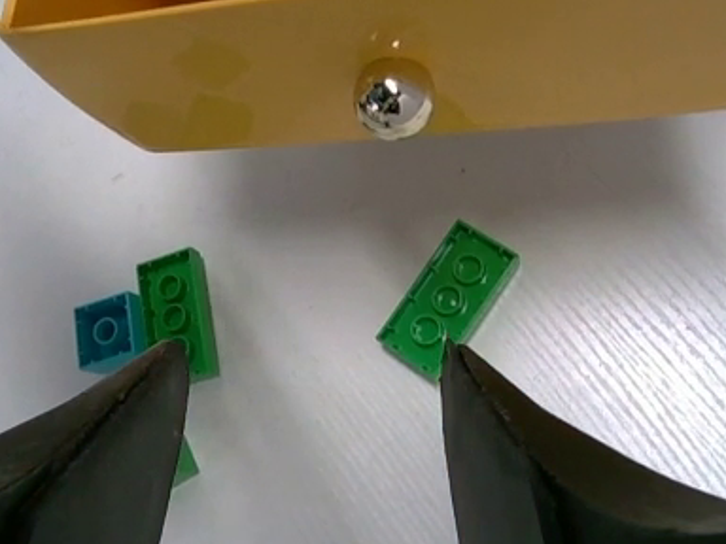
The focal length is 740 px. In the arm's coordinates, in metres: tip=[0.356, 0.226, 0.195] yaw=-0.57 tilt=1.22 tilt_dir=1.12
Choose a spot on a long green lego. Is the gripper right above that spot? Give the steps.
Long green lego: pixel (467, 269)
Going straight down, the gripper lands at: (456, 442)
Offset right in the picture ≈ 0.009 m
Offset up in the picture ≈ 0.073 m
Picture right, in the arm's axes = (cos(yaw), sin(yaw)) = (cos(-0.57), sin(-0.57)) = (0.842, -0.540)
Picture up, in the arm's axes = (-sin(yaw), cos(yaw)) = (0.540, 0.842)
Move = offset right × picture right + offset up × picture up = 0.009 × (0.842, -0.540) + 0.073 × (0.540, 0.842) = (0.047, 0.057) m
Target = tip + move = (0.356, 0.226) + (0.047, 0.057) = (0.403, 0.283) m
Distance to move = √(0.047² + 0.057²) = 0.074 m
Lined up (within 0.02 m)? 0.074 ≥ 0.02, so no
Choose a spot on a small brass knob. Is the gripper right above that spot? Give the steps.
Small brass knob: pixel (392, 87)
Going straight down, the gripper lands at: (456, 442)
Offset right in the picture ≈ 0.009 m (measured in the arm's xy plane; from this camera angle, the point appears left of the landing spot)
Offset up in the picture ≈ 0.081 m
Picture right, in the arm's axes = (cos(yaw), sin(yaw)) = (cos(-0.57), sin(-0.57)) = (0.842, -0.540)
Picture up, in the arm's axes = (-sin(yaw), cos(yaw)) = (0.540, 0.842)
Move = offset right × picture right + offset up × picture up = 0.009 × (0.842, -0.540) + 0.081 × (0.540, 0.842) = (0.051, 0.063) m
Target = tip + move = (0.356, 0.226) + (0.051, 0.063) = (0.407, 0.289) m
Distance to move = √(0.051² + 0.063²) = 0.081 m
Lined up (within 0.02 m)? 0.081 ≥ 0.02, so no
